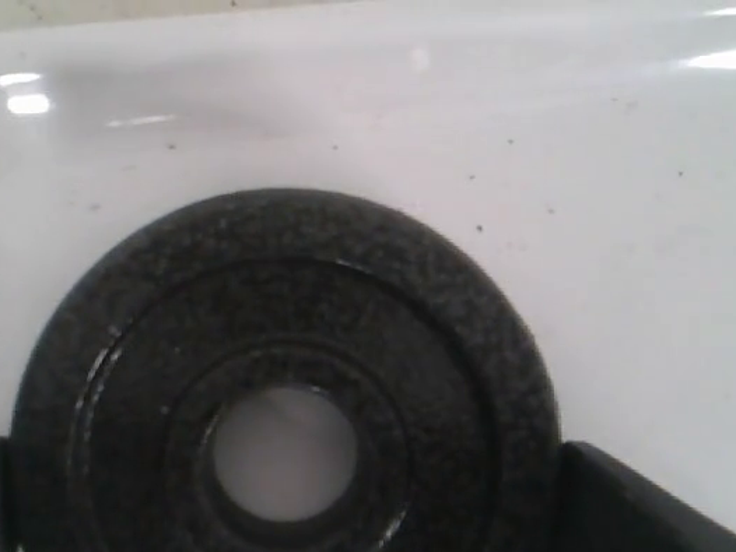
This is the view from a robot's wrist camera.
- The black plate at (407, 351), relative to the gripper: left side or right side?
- Easy: right.
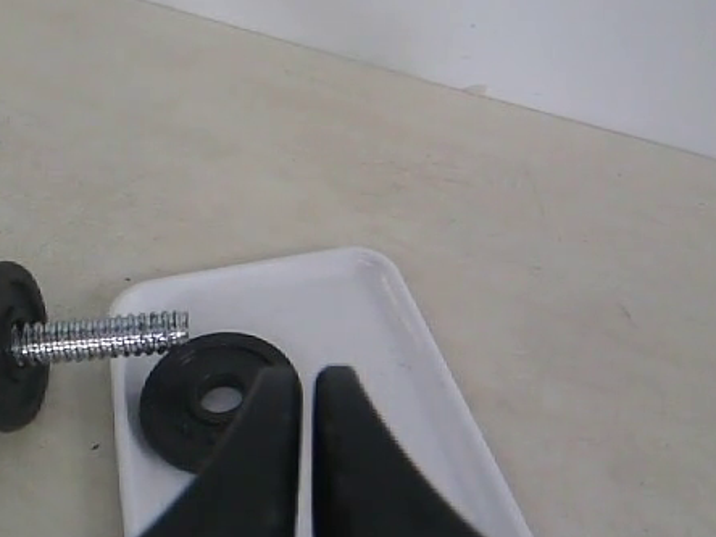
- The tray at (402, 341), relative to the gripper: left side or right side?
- Easy: right.
